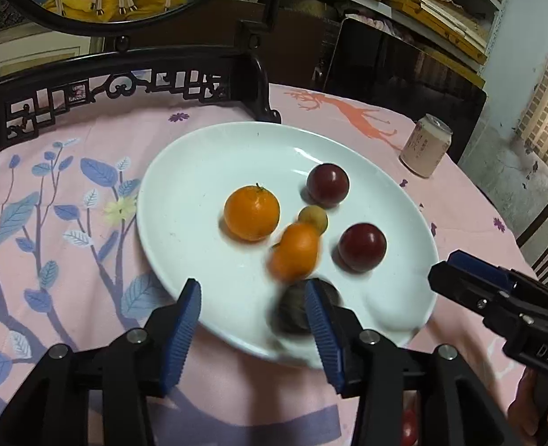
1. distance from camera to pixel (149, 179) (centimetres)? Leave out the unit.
18.4
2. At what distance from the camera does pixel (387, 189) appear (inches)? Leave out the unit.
11.1
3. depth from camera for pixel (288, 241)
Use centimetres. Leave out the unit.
17.7
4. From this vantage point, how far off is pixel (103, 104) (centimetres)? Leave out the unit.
29.2
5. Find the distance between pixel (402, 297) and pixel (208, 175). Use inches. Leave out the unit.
7.8
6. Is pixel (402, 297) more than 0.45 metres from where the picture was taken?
no
